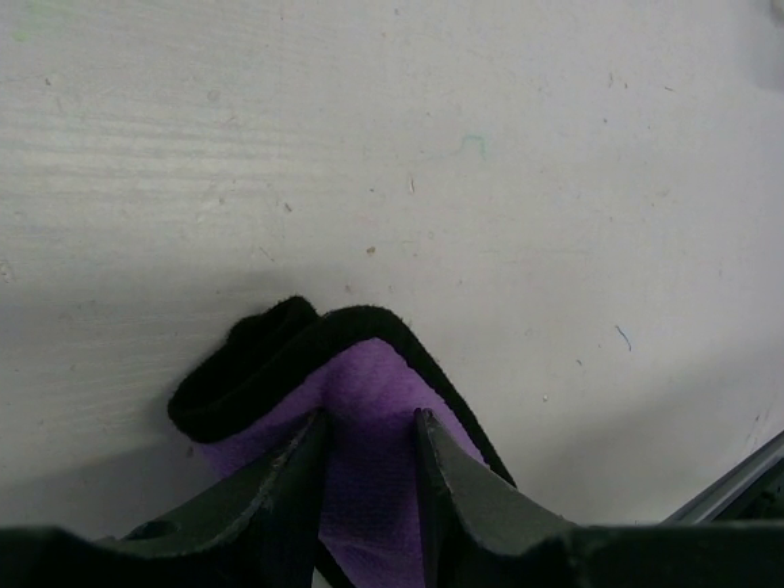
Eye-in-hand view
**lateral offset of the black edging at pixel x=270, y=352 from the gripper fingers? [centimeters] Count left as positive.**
+2.8

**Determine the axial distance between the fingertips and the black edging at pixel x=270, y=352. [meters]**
0.012

